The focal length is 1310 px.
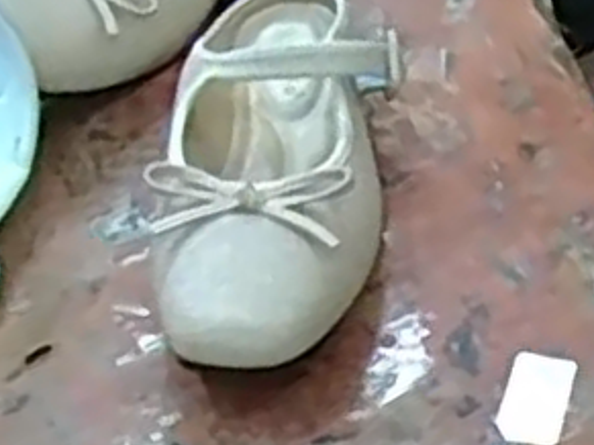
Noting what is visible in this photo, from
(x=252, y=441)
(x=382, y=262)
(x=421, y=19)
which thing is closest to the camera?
(x=252, y=441)

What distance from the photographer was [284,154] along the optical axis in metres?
0.556

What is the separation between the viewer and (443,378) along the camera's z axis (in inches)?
18.01

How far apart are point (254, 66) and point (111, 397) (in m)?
0.145

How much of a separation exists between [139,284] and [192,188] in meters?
0.055

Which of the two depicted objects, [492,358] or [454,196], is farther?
[454,196]

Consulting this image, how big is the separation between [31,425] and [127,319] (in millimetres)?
57

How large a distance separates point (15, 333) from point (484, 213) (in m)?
0.189

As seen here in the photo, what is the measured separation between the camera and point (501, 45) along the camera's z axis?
2.001 ft

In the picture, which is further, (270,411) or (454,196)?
(454,196)

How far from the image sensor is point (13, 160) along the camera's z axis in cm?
54.1

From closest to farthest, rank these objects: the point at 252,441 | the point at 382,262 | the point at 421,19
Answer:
the point at 252,441 → the point at 382,262 → the point at 421,19

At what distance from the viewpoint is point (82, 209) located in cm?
55.0

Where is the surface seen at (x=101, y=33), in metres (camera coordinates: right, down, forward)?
(-0.086, -0.083, 0.572)

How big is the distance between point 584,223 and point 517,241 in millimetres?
27

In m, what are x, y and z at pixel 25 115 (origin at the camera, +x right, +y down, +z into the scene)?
(-0.111, -0.044, 0.534)

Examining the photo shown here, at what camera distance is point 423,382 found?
457mm

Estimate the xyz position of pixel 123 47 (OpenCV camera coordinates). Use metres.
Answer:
(-0.078, -0.078, 0.583)

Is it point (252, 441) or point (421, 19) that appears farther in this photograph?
point (421, 19)

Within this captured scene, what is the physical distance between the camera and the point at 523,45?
609 mm

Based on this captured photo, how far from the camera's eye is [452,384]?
455 mm

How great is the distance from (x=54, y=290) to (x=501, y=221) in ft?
0.583

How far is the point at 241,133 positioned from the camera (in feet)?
1.844
